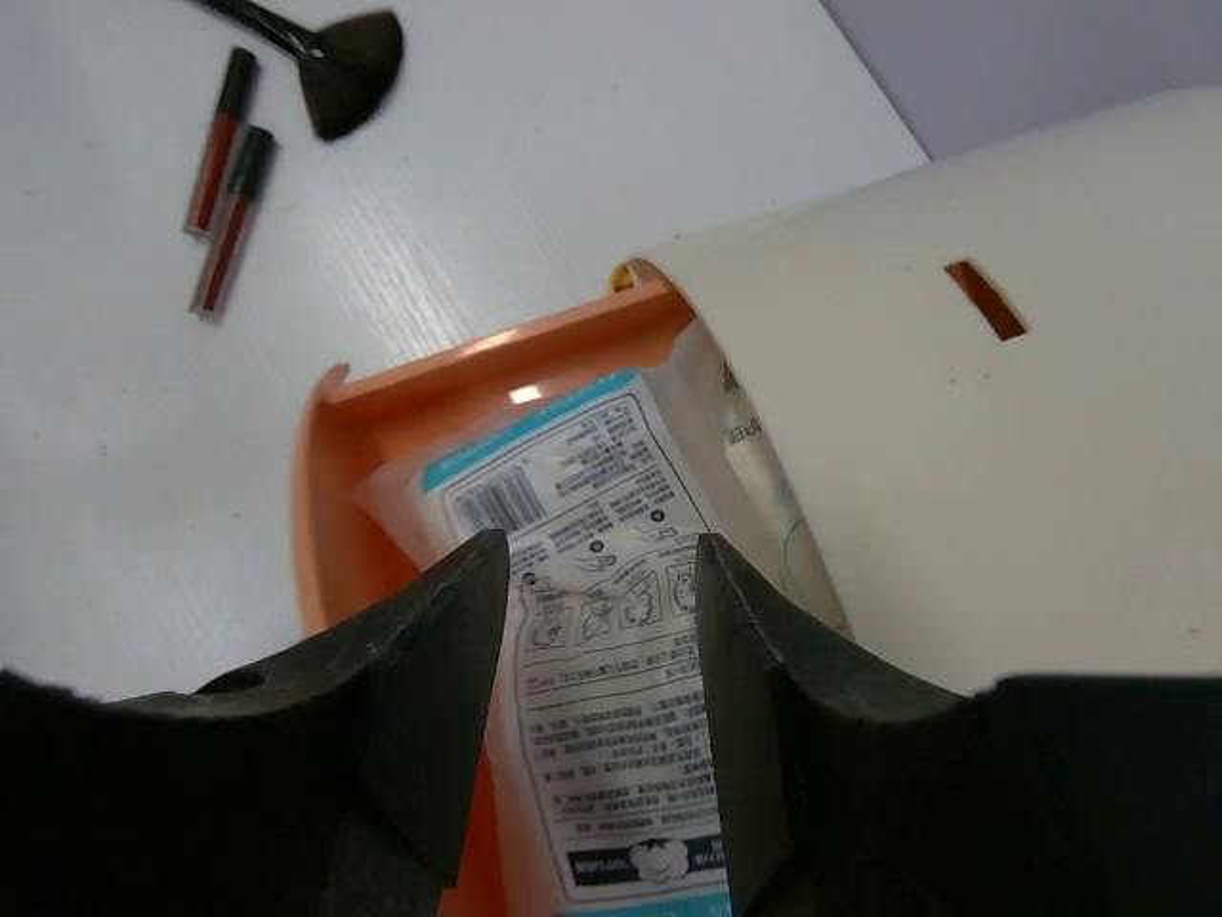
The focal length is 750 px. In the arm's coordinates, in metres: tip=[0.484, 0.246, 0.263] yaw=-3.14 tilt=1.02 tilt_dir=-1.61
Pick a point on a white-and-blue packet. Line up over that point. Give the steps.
White-and-blue packet: at (594, 633)
Spot straight below the gripper: (596, 550)
Error right in the image ≈ 0.000 m
Error up in the image ≈ -0.018 m
Image right, in the arm's axes = (cos(yaw), sin(yaw)) = (cos(-3.14), sin(-3.14)) = (-1.000, -0.002)
Image up, in the arm's axes = (-sin(yaw), cos(yaw)) = (0.002, -1.000)
Move = error right × image right + error up × image up = 0.000 × (-1.000, -0.002) + (-0.018) × (0.002, -1.000) = (0.000, 0.018) m
Target = tip + move = (0.484, 0.246) + (0.000, 0.018) = (0.484, 0.264) m
Length of the move = √(0.000² + 0.018²) = 0.018 m
Lined up already (within 0.02 m)? 0.018 < 0.02, so yes
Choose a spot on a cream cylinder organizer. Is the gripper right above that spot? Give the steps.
Cream cylinder organizer: at (955, 440)
Spot straight below the gripper: (596, 550)
Error right in the image ≈ 0.067 m
Error up in the image ≈ 0.021 m
Image right, in the arm's axes = (cos(yaw), sin(yaw)) = (cos(-3.14), sin(-3.14)) = (-1.000, -0.002)
Image up, in the arm's axes = (-sin(yaw), cos(yaw)) = (0.002, -1.000)
Move = error right × image right + error up × image up = 0.067 × (-1.000, -0.002) + 0.021 × (0.002, -1.000) = (-0.067, -0.021) m
Target = tip + move = (0.484, 0.246) + (-0.067, -0.021) = (0.417, 0.225) m
Length of the move = √((-0.067)² + (-0.021)²) = 0.070 m
Lined up (within 0.02 m)? 0.070 ≥ 0.02, so no
